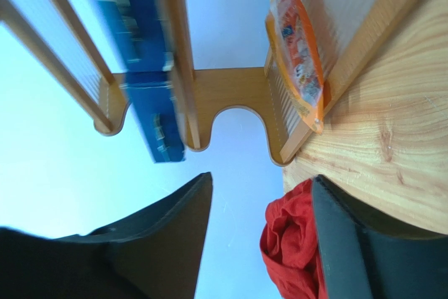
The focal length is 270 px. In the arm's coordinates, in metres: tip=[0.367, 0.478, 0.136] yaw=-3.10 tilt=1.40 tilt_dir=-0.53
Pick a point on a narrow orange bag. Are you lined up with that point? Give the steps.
Narrow orange bag: at (290, 30)
Where the gripper would land if lowered vertically: (440, 164)
Error right in the picture ≈ -0.166 m
Error up in the picture ≈ 0.094 m
Picture right, in the arm's axes = (cos(yaw), sin(yaw)) = (cos(-3.10), sin(-3.10)) = (-0.999, -0.042)
Picture up, in the arm's axes = (-sin(yaw), cos(yaw)) = (0.042, -0.999)
Move = error right × picture right + error up × picture up = -0.166 × (-0.999, -0.042) + 0.094 × (0.042, -0.999) = (0.170, -0.087) m
Target = tip + move = (0.367, 0.478) + (0.170, -0.087) = (0.537, 0.391) m
Length of the move = √(0.170² + (-0.087)²) = 0.191 m
Lined up (within 0.02 m)? 0.191 ≥ 0.02, so no
